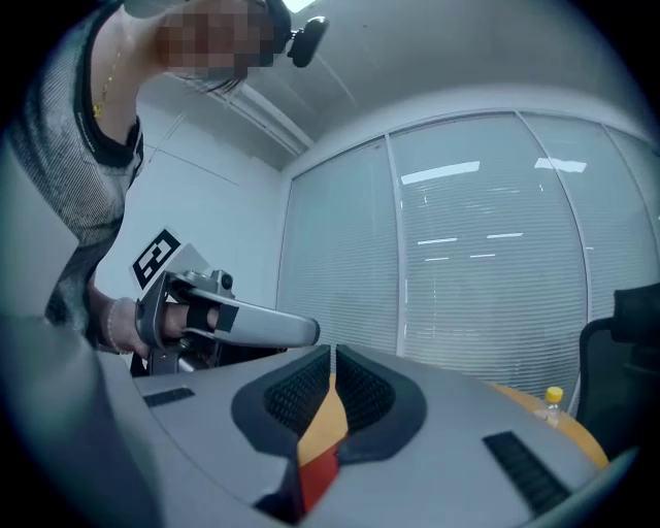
**Taking depth into account, what's the distance between the surface at (386, 190) and the surface at (249, 261)?
(A) 133.3 centimeters (B) 271.1 centimeters**
A

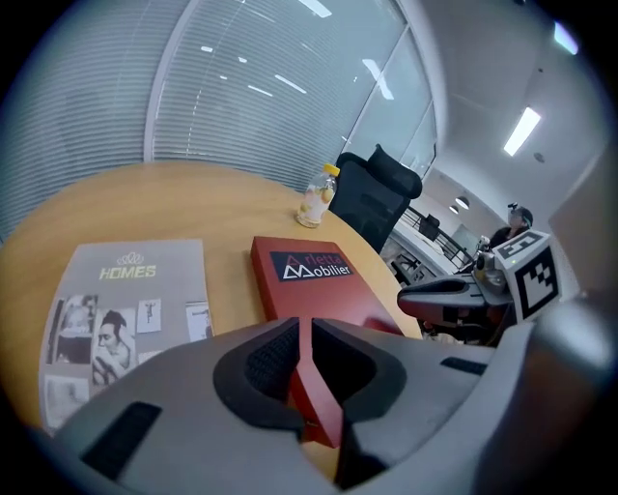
**Taking depth into account, what's the distance between the surface at (425, 161) and the surface at (281, 206)?
(A) 94.9 centimeters (B) 336.3 centimeters (C) 178.7 centimeters (D) 632.9 centimeters**
B

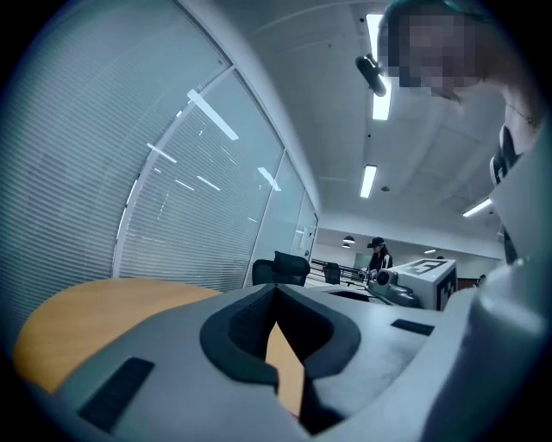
**Taking depth into account, what's the distance between the surface at (323, 190) and the surface at (263, 274)?
(A) 259.1 centimeters (B) 177.8 centimeters (C) 377.5 centimeters (D) 550.0 centimeters**
C

